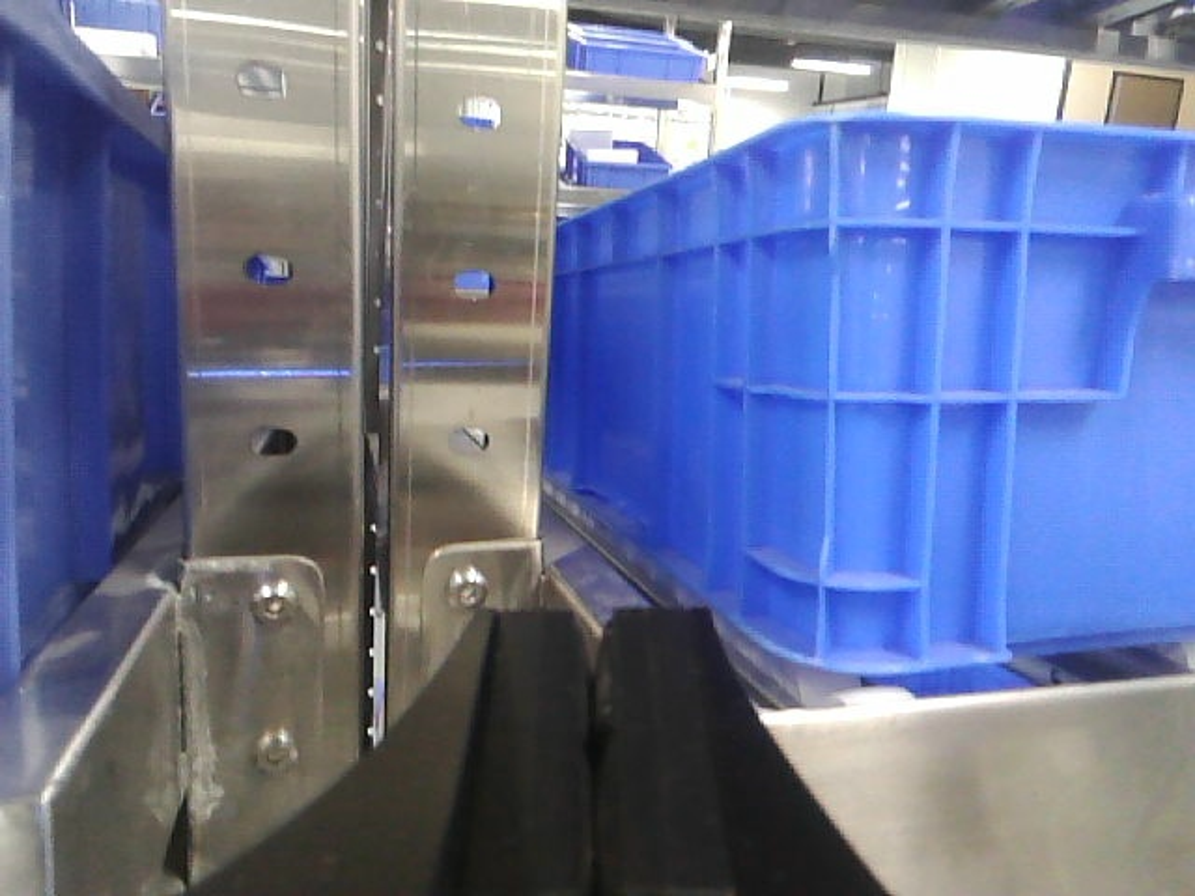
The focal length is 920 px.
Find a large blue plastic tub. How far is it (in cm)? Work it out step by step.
Position in the image: (872, 359)
Edges: (871, 114), (871, 672)
Size in the image = 672 - 114 = 558 px
Physical size: about 16.0 cm
Distance from the camera = focal length * physical size / size in the image = 920 * 16.0 / 558 = 26.4 cm
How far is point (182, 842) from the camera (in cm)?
27.8
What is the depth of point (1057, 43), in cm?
133.6
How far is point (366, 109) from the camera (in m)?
0.253
